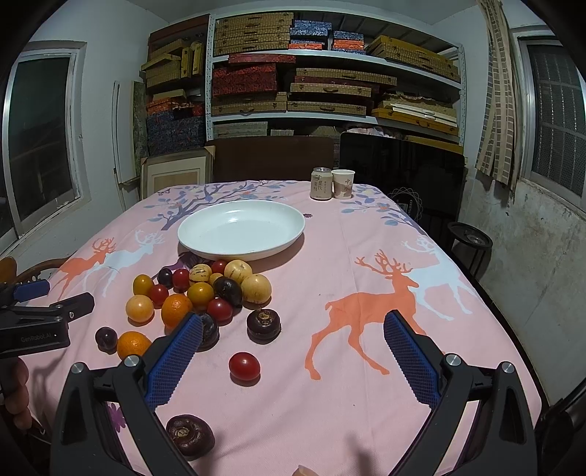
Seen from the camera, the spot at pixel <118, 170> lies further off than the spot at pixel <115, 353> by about 1.03 m.
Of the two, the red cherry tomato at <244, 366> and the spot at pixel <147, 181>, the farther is the spot at pixel <147, 181>.
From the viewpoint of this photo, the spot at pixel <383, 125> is 1.32 m away.
